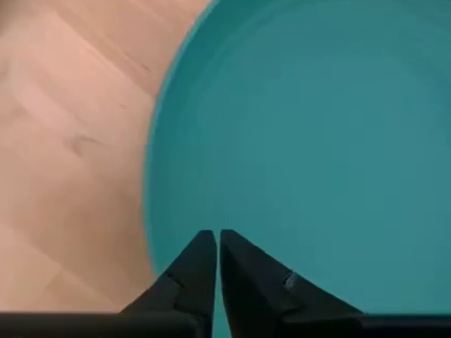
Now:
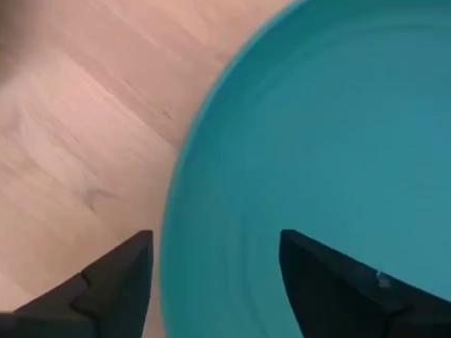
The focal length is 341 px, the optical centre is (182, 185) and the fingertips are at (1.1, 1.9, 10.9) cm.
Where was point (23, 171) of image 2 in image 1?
[15, 120]
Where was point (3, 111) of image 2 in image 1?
out of view
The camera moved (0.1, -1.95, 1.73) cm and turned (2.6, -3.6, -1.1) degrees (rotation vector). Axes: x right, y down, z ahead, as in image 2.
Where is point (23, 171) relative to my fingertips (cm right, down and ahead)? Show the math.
Match in image 1: (15, 120)
Lens distortion: small
With the camera's turn undone = (15, 120) rotated by (-2.6, 3.6, 1.1) degrees = (43, 135)
Shift in y = 135 - 171 = -36 px
Pixels from centre = 135 - 185 = -50 px
Depth = (focal length × move down - pixels from centre × move ahead) / shift = (341 × (-1.95) - (-50) × 1.73) / (-36) = (-664.95 - (-86.5)) / (-36) = -578.45 / (-36) = 16.1 cm
Right of the camera = (x - centre x) × depth / focal length = (23 - 182) × 16.1 / 341 = -7.5 cm
Down from the camera = (y - centre y) × depth / focal length = (171 - 185) × 16.1 / 341 = -0.7 cm
Offset = (right, down, depth) - fingertips = (-7.5, -0.7, 16.1) - (1.1, 1.9, 10.9) = (-8.6, -2.6, 5.2) cm
If I closed now, would that point be between the fingertips? no
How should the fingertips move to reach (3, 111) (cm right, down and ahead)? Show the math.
Match in image 1: out of view, so can't triangulate
Estimated depth ≈ 15.1 cm
Right of the camera = (x - centre x) × depth / focal length = (3 - 182) × 15.1 / 341 = -7.9 cm
Down from the camera = (y - centre y) × depth / focal length = (111 - 185) × 15.1 / 341 = -3.3 cm
Offset = (right, down, depth) - fingertips = (-7.9, -3.3, 15.1) - (1.1, 1.9, 10.9) = (-9.0, -5.2, 4.2) cm
If I closed now, would that point be between the fingertips? no
